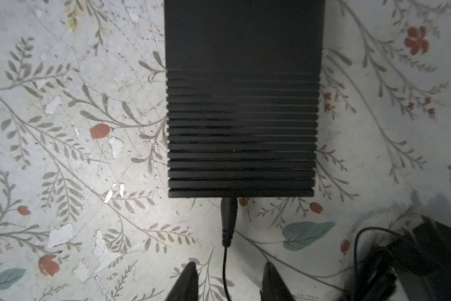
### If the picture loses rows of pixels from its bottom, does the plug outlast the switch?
No

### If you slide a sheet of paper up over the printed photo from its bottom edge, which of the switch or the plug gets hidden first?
The plug

